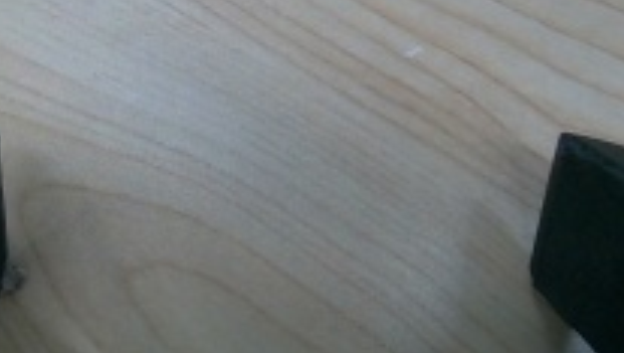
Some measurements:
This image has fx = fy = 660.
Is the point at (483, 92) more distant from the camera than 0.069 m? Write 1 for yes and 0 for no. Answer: 1
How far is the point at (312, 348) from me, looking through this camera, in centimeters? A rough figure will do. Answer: 10 cm
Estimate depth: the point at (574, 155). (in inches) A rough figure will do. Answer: 4 in
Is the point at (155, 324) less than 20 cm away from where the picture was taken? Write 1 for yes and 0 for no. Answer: 1
